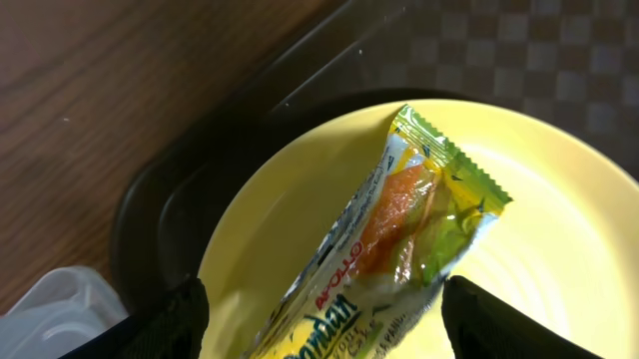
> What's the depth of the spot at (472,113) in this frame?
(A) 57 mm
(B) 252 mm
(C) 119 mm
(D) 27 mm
C
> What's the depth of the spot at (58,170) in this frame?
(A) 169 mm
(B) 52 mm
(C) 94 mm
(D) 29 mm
A
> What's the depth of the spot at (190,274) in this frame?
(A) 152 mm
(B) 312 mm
A
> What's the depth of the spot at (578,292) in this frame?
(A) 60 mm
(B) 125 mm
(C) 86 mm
B
